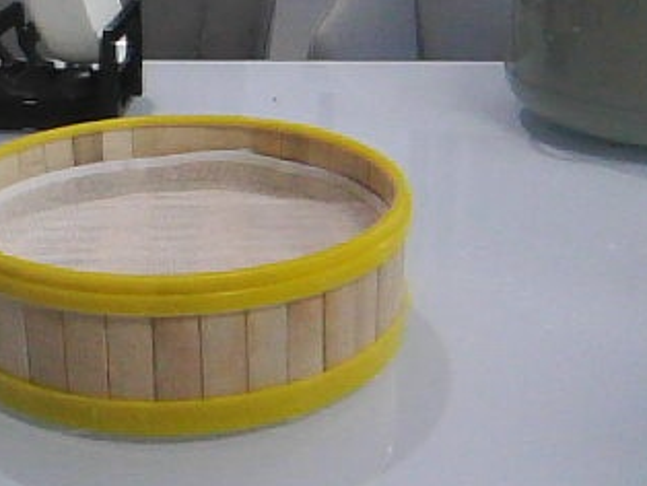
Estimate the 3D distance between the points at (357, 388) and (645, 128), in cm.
35.3
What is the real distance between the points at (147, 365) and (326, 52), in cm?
68.6
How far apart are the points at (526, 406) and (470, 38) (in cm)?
72.8
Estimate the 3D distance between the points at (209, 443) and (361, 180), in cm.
18.2
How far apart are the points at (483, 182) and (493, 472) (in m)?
0.32
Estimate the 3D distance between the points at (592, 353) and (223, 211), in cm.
20.1
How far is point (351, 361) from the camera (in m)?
0.42
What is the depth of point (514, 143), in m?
0.75
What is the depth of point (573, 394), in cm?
43.6
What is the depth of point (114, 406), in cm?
39.5
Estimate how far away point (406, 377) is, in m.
0.45
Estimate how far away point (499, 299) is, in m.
0.51
